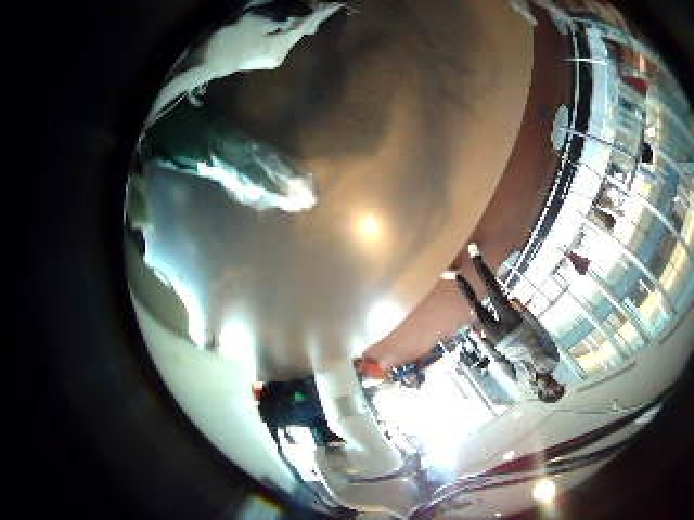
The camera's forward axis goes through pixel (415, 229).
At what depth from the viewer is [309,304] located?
0.277 ft

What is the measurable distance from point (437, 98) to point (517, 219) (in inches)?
86.73

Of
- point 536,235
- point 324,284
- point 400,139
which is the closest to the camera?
point 400,139

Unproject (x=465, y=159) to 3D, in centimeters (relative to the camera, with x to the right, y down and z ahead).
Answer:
(2.5, -3.7, 8.0)

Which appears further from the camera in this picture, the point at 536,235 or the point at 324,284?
the point at 536,235

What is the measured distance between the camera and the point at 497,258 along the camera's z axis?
7.255 feet

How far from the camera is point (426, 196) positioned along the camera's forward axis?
0.082m

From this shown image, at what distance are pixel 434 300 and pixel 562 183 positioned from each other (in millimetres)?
2438

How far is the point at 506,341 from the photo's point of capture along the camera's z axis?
91.8 centimetres

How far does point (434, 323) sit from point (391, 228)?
270.3 cm

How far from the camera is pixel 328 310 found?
9.6 cm

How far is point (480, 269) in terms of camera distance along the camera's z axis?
56.71 inches

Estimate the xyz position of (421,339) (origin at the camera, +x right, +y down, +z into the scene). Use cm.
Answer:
(8.6, 190.8, 247.8)

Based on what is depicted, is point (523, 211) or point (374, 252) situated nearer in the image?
point (374, 252)

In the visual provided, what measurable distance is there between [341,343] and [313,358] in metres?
0.048

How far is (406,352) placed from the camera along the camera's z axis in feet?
8.386

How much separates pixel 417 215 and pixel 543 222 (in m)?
2.954

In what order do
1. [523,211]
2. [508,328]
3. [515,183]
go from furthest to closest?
[523,211]
[515,183]
[508,328]

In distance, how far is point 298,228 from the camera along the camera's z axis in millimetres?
60

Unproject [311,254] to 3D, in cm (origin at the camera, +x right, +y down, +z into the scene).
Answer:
(-5.1, 1.2, 6.9)

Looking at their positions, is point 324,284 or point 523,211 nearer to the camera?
point 324,284

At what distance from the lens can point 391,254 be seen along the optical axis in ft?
0.306

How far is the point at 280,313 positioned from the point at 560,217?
301.4 cm
